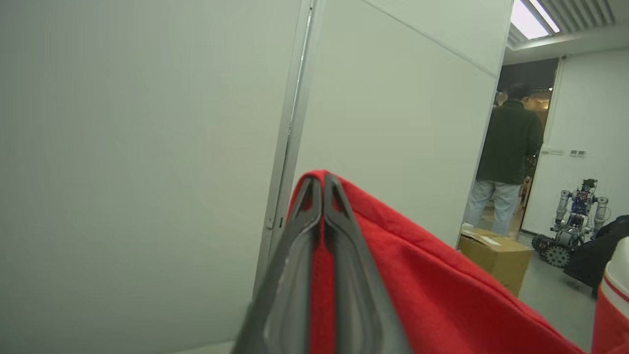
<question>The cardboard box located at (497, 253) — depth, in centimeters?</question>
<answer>roughly 103.2 cm</answer>
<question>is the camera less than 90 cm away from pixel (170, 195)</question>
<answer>yes</answer>
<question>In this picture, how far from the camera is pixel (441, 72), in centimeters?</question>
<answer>roughly 74.7 cm</answer>
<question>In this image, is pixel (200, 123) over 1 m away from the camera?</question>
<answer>no</answer>
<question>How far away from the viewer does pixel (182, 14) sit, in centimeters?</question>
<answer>roughly 43.4 cm</answer>
